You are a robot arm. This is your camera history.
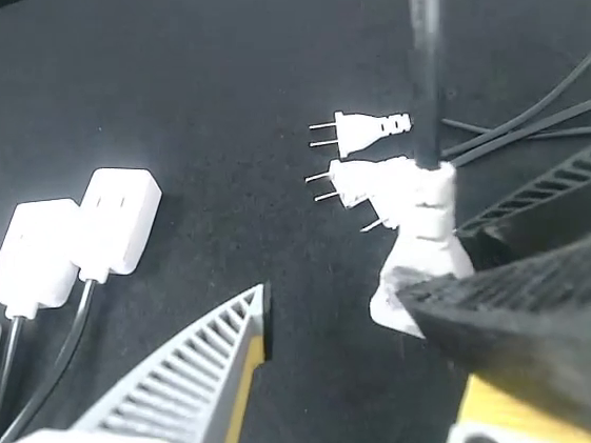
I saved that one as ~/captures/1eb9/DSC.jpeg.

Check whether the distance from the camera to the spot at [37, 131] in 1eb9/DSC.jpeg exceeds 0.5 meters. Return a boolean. False
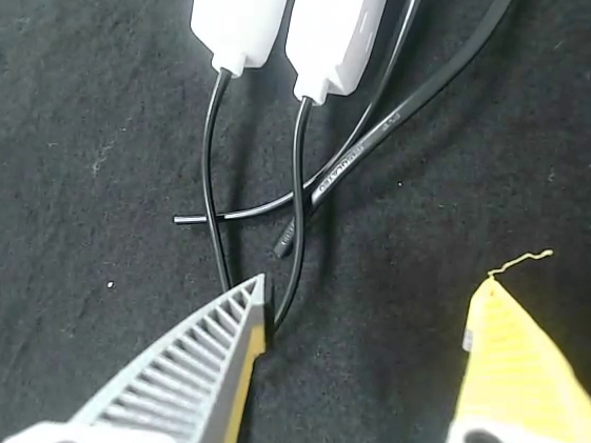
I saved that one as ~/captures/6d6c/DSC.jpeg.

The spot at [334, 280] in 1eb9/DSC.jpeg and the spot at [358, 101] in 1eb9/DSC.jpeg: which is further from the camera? The spot at [358, 101] in 1eb9/DSC.jpeg
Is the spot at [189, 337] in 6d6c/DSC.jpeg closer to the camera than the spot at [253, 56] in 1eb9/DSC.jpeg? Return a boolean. True
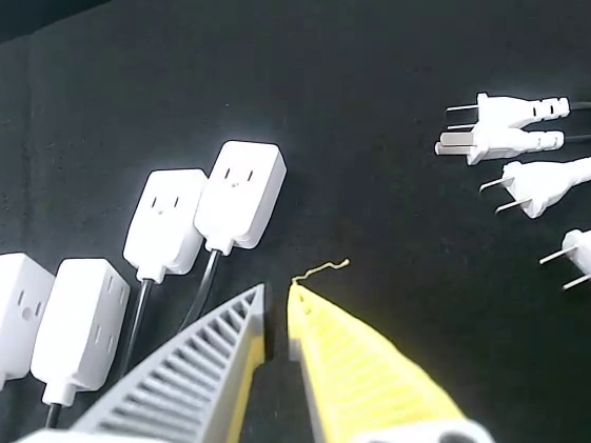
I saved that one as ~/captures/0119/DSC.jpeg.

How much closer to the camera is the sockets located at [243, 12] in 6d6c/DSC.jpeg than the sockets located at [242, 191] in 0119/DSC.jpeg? 0.065 meters
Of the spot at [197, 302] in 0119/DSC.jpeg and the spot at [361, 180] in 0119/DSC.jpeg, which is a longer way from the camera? The spot at [361, 180] in 0119/DSC.jpeg
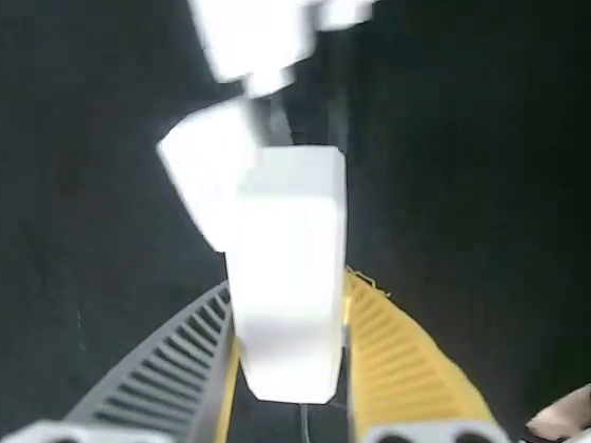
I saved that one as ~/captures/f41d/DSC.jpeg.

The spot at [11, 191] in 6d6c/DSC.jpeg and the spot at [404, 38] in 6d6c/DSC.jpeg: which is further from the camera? The spot at [11, 191] in 6d6c/DSC.jpeg
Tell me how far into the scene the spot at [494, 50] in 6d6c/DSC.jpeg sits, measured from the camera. 0.158 meters
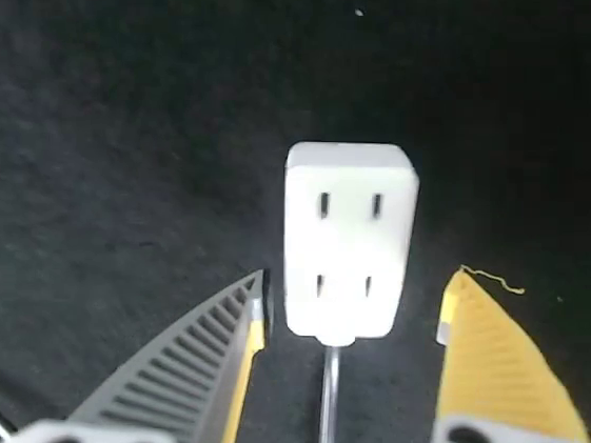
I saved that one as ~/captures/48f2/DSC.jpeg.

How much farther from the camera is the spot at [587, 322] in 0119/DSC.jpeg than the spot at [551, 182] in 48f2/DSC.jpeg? 0.050 meters
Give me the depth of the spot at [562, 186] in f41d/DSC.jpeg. 0.195 meters
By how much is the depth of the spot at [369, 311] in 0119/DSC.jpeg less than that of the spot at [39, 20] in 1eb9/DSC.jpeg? 0.206 meters
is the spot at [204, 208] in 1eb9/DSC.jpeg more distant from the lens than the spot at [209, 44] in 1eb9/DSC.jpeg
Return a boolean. False
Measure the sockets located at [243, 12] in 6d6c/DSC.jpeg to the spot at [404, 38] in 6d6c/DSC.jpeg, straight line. 0.057 meters
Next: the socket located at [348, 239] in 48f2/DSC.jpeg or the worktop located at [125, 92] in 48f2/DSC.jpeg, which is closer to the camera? The socket
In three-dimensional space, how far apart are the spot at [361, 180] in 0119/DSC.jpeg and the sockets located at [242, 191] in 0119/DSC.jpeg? 0.063 meters
